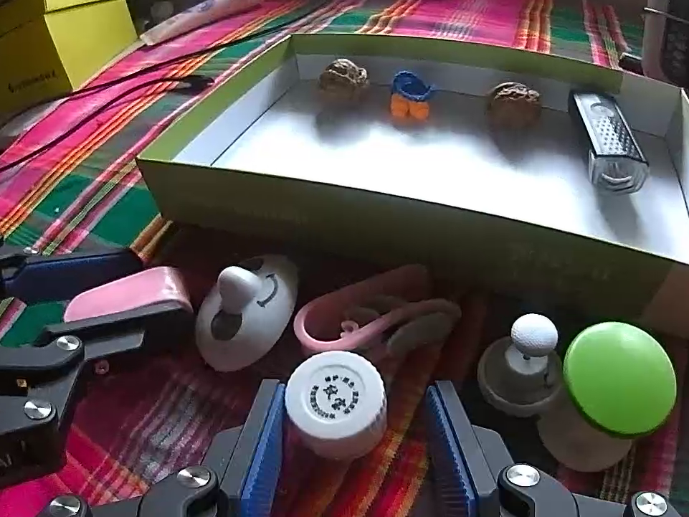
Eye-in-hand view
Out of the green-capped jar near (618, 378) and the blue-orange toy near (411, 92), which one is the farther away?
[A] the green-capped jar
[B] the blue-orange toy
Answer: [B] the blue-orange toy
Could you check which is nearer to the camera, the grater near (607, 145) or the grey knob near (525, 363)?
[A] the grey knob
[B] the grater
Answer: [A] the grey knob
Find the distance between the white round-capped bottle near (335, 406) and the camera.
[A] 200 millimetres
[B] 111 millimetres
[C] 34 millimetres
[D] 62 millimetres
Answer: [B] 111 millimetres
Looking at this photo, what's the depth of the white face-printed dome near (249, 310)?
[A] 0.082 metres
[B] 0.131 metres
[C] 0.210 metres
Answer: [B] 0.131 metres
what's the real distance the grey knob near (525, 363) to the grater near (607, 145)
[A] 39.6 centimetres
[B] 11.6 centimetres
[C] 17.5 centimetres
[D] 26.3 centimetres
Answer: [B] 11.6 centimetres
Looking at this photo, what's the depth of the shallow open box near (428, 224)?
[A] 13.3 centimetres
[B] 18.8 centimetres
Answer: [A] 13.3 centimetres
